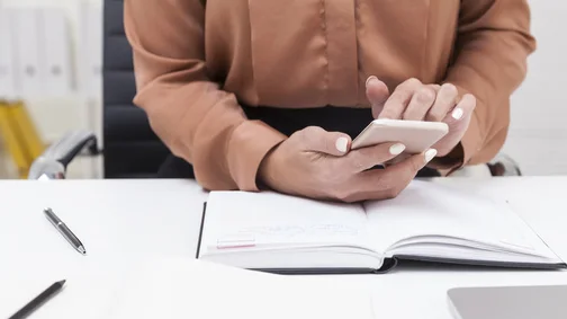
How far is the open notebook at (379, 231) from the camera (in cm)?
79.0
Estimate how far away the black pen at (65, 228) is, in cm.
85.6
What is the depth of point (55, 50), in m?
2.539
